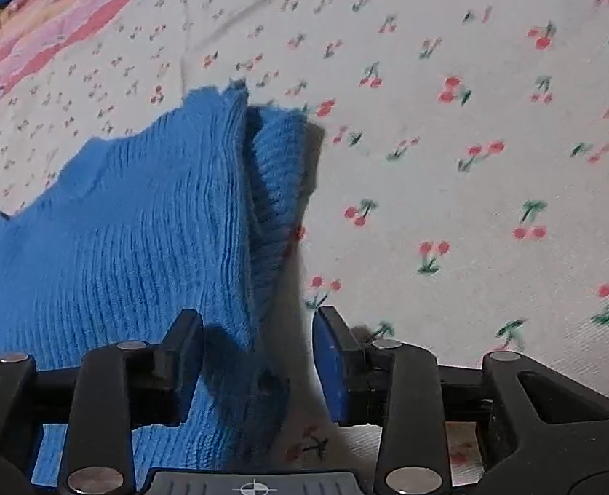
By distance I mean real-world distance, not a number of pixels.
Can you estimate how far the point at x=227, y=215 is from the point at x=543, y=33?
Answer: Around 14.6cm.
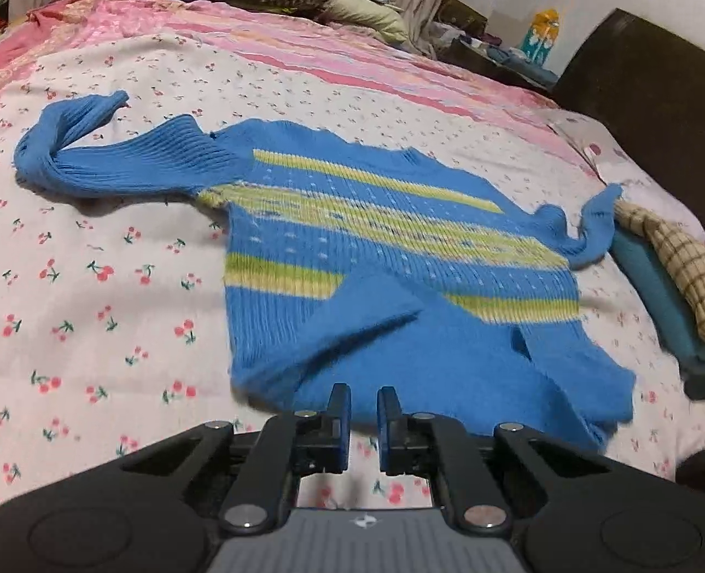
Can you estimate how far the checked beige cloth at x=689, y=270 is from the point at x=657, y=250?
Answer: Around 6.9cm.
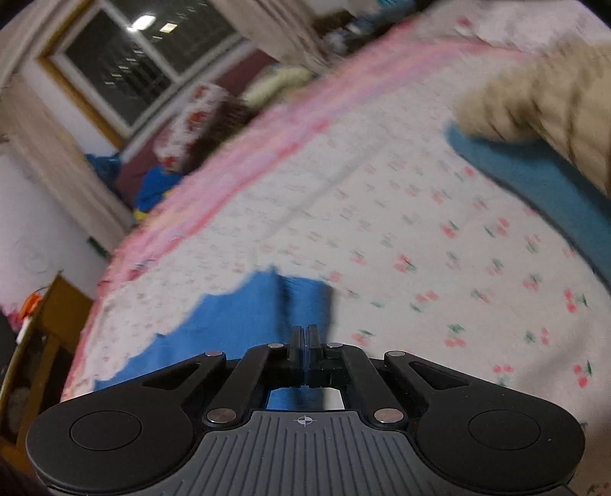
Can you estimate how far the blue garment at x=237, y=317 is from the teal garment at x=535, y=172?
Answer: Around 27.4cm.
